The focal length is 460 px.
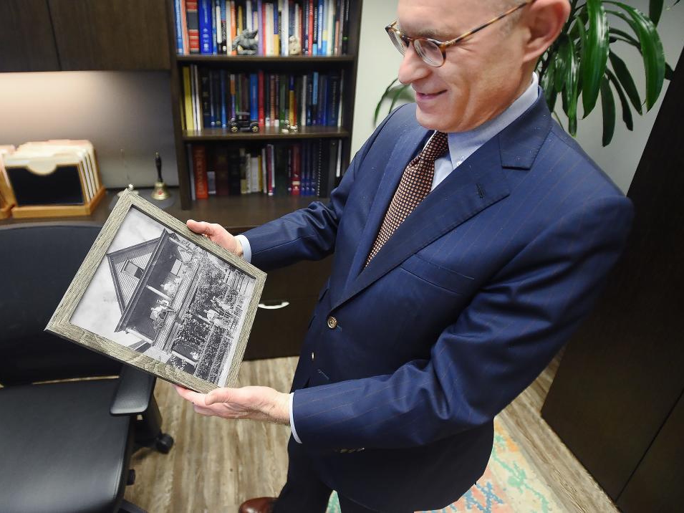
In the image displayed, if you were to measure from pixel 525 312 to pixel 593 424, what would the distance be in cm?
139

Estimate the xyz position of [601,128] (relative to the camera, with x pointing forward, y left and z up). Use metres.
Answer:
(2.20, -1.25, 0.62)

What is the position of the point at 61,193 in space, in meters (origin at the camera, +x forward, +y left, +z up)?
(1.81, 1.11, 0.25)

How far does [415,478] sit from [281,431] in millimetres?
1005

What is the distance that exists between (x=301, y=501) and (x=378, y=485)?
382 millimetres

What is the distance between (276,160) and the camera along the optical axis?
2.08 m

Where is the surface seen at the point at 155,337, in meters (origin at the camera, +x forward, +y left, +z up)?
(0.83, 0.34, -0.15)

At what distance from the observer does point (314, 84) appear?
6.38ft

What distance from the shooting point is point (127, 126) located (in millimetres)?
2020

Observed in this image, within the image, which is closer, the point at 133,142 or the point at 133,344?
the point at 133,344

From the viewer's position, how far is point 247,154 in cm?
204

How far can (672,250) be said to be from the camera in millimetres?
1389

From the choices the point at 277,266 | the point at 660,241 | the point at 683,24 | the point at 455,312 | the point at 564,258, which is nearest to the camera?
the point at 564,258

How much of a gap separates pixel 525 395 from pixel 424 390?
1617 millimetres

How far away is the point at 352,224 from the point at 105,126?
1536 mm

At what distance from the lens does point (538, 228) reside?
0.69 m

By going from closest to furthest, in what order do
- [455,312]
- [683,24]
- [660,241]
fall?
[455,312]
[660,241]
[683,24]

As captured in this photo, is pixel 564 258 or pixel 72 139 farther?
pixel 72 139

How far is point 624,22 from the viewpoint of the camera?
205cm

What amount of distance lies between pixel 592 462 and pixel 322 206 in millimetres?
1495

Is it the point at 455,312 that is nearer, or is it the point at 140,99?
the point at 455,312

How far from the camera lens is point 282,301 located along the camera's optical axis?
207cm

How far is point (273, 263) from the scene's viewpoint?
115cm
